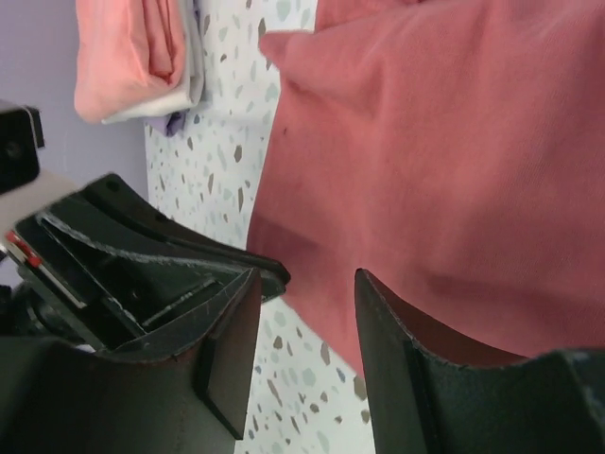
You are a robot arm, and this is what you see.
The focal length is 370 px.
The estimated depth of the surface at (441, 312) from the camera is 5.9 in.
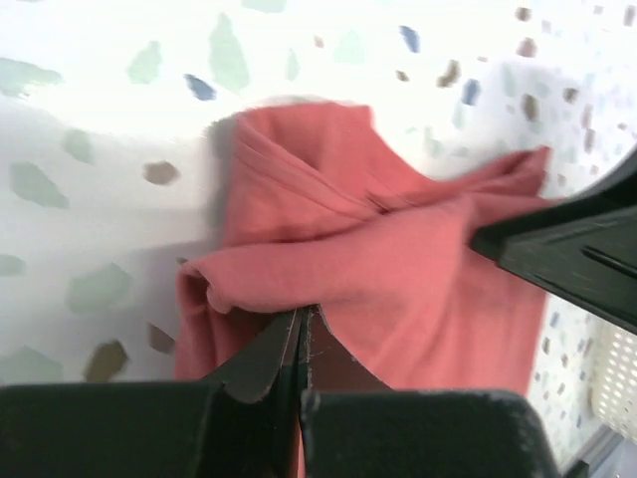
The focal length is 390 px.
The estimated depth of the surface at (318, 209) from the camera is 6.0 in.
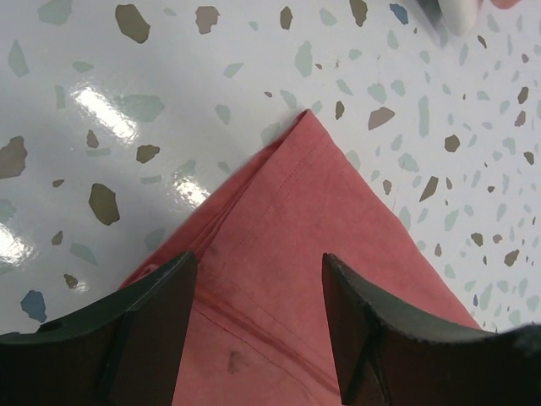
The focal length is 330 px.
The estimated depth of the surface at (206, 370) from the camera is 7.4 in.
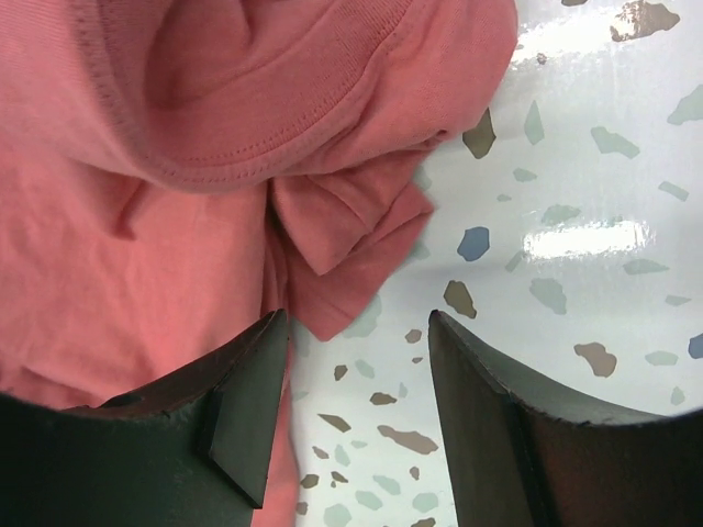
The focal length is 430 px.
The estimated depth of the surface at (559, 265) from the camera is 6.9 in.
